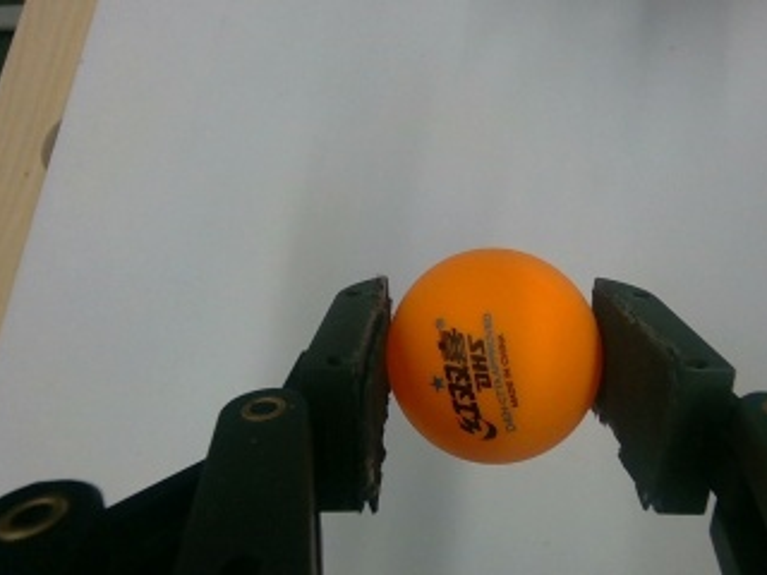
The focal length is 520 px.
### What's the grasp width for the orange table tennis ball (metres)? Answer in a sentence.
Edge to edge, the orange table tennis ball spans 0.034 m.

